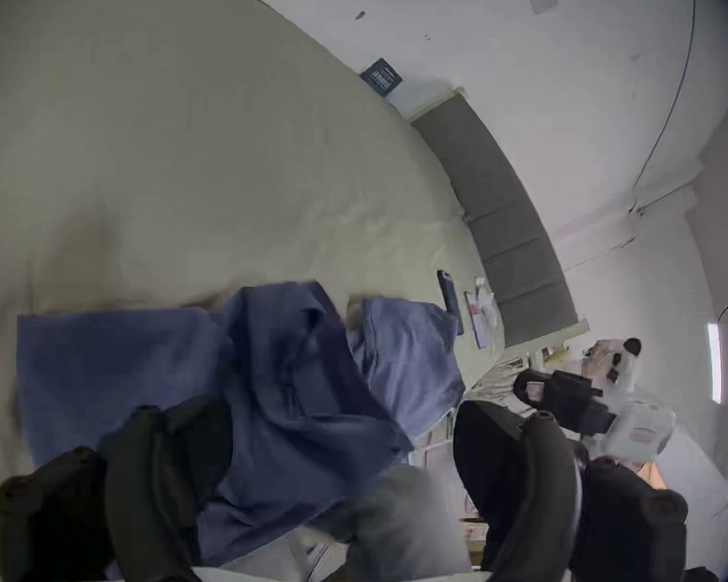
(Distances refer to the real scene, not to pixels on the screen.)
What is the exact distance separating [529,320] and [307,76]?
0.969 meters

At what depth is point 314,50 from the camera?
0.589 meters

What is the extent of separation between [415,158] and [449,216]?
0.754 ft

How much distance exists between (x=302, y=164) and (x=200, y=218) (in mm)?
174

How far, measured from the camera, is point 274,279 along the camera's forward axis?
0.714 ft

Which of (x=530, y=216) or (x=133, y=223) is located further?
(x=530, y=216)

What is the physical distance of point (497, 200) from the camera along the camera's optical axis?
36.38 inches

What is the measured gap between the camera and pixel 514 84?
1.070 meters

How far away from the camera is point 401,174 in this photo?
2.038 feet

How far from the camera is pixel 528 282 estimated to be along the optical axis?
85.1 centimetres

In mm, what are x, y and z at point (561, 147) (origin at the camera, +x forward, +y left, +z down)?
(1677, -1678, -1179)

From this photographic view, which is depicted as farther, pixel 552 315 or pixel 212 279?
pixel 552 315

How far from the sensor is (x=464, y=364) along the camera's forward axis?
56.8cm

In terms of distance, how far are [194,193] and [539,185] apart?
295.4 centimetres

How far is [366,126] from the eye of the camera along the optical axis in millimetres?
578

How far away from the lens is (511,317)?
0.873 m

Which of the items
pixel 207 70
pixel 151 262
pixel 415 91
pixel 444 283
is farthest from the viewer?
pixel 415 91

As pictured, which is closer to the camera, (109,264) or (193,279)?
(109,264)

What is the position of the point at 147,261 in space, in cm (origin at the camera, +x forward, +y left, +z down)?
(13.4, 13.5, -1.8)

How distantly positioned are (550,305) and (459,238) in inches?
16.04

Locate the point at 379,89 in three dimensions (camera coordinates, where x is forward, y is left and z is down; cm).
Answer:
(102.6, -8.7, -92.5)

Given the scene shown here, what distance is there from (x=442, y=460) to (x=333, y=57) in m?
1.943

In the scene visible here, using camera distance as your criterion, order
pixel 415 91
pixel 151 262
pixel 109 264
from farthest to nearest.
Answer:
pixel 415 91
pixel 151 262
pixel 109 264
